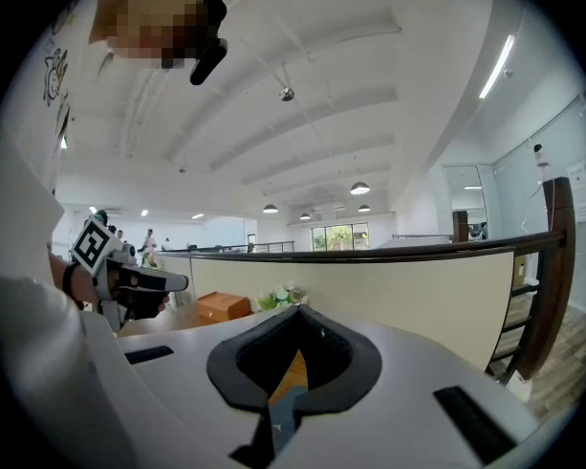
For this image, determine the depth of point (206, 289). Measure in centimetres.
88.9 centimetres
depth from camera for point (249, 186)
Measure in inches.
200.3 inches
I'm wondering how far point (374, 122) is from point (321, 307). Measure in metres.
3.757 metres
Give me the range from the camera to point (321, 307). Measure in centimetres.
48.8 centimetres
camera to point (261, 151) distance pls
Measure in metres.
3.502 metres
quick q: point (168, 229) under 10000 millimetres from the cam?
Yes
